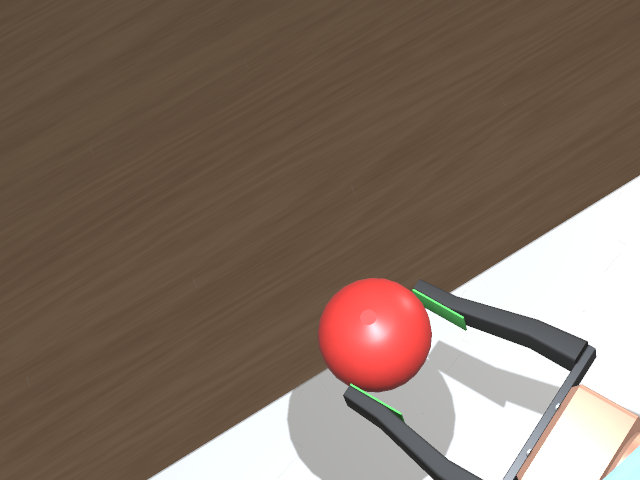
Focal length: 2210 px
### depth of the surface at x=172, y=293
about 2.64 m

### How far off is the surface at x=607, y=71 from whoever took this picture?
about 2.82 m

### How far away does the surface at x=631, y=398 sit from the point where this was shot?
about 1.68 m

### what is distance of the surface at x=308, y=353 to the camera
about 2.60 m

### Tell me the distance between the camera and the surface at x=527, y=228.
about 2.69 m

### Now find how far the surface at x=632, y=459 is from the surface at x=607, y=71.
about 1.68 m

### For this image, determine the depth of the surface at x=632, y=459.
about 1.19 m

